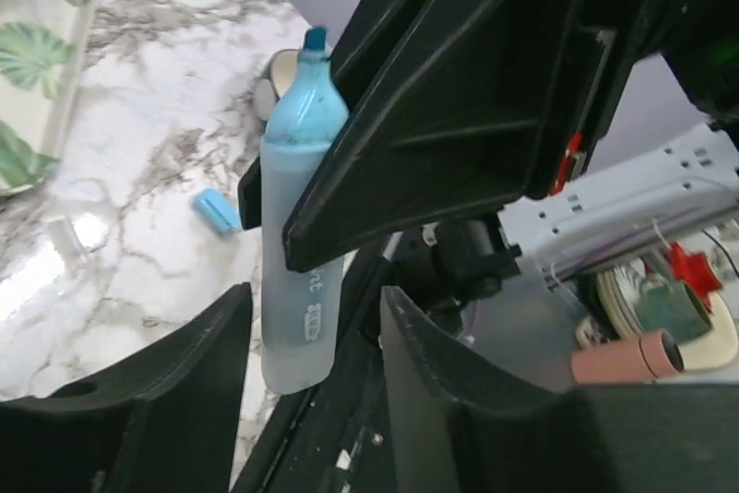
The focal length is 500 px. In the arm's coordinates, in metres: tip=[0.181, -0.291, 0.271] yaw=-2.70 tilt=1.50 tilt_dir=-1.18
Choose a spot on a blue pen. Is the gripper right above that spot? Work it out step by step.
Blue pen: pixel (300, 302)
Spot straight below the gripper: (317, 296)
Gap right in the picture ≈ -0.012 m
Gap up in the picture ≈ -0.009 m
Picture right, in the arm's axes = (cos(yaw), sin(yaw)) = (cos(-2.70), sin(-2.70)) = (-0.904, -0.427)
Picture up, in the arm's axes = (-sin(yaw), cos(yaw)) = (0.427, -0.904)
Move = gap right · picture right + gap up · picture up = -0.012 · (-0.904, -0.427) + (-0.009) · (0.427, -0.904) = (0.007, 0.013) m
Goal = tip + move = (0.181, -0.291) + (0.007, 0.013) = (0.188, -0.278) m
Distance to move = √(0.007² + 0.013²) = 0.015 m
Lined up (within 0.02 m)? 0.015 < 0.02, so yes
